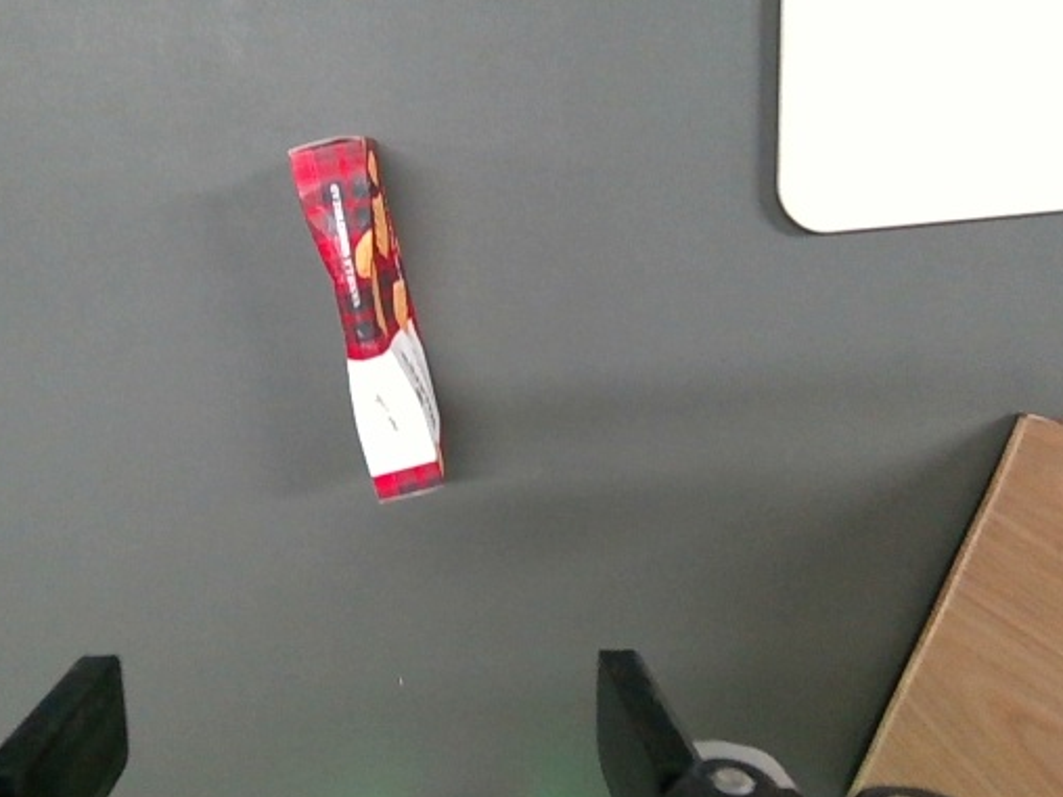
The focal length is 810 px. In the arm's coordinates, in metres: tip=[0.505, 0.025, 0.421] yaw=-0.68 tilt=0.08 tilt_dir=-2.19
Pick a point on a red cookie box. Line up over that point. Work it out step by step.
Red cookie box: pixel (373, 323)
Spot straight below the gripper: (387, 350)
Error right in the image ≈ -0.007 m
Error up in the image ≈ 0.017 m
Image right, in the arm's axes = (cos(yaw), sin(yaw)) = (cos(-0.68), sin(-0.68)) = (0.778, -0.629)
Image up, in the arm's axes = (-sin(yaw), cos(yaw)) = (0.629, 0.778)
Move = error right × image right + error up × image up = -0.007 × (0.778, -0.629) + 0.017 × (0.629, 0.778) = (0.005, 0.018) m
Target = tip + move = (0.505, 0.025) + (0.005, 0.018) = (0.510, 0.043) m
Distance to move = √(0.005² + 0.018²) = 0.019 m
Lined up before moving (within 0.02 m)? 0.019 < 0.02, so yes
